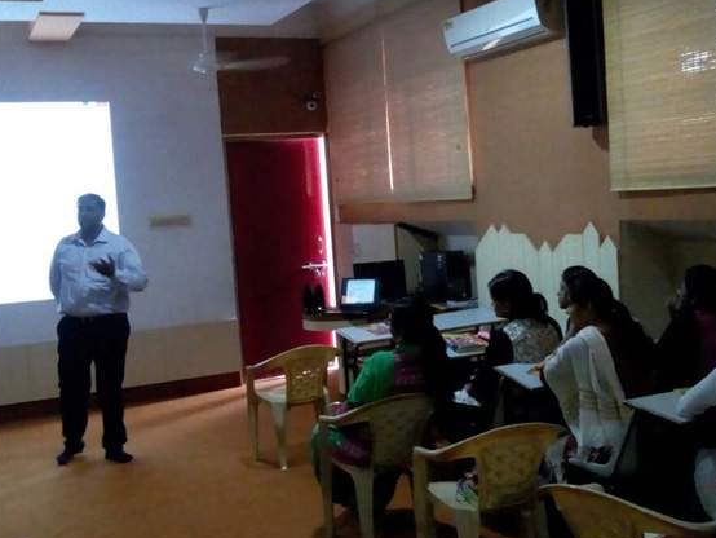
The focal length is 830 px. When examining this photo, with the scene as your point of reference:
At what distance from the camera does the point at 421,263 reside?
563cm

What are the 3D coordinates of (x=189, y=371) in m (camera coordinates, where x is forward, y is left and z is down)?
(6.40, 1.27, 0.78)

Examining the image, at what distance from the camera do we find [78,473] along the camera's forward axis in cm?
464

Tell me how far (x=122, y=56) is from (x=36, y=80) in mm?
612

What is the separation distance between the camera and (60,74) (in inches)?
236

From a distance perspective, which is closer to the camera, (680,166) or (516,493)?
(516,493)

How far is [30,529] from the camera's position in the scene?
390cm

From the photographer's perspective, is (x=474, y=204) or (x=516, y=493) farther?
(x=474, y=204)

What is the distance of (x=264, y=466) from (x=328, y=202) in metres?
2.85

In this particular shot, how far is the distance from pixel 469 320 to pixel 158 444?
206 centimetres

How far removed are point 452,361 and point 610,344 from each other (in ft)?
3.68

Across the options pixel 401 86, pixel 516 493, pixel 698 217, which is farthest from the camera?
pixel 401 86

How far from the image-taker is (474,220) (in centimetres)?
500

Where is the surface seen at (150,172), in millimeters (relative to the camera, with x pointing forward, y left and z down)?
(6240, 1534, -717)

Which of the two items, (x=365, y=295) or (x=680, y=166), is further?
(x=365, y=295)

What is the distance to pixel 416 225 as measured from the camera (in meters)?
5.89

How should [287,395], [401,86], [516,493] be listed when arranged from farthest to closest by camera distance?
[401,86] → [287,395] → [516,493]

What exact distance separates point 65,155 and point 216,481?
290 centimetres

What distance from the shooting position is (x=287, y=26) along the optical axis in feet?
21.5

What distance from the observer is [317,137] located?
22.2 feet

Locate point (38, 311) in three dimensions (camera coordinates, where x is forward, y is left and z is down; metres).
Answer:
(6.01, 2.25, 0.29)

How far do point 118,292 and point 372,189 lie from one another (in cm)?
210

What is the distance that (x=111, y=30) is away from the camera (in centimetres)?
609
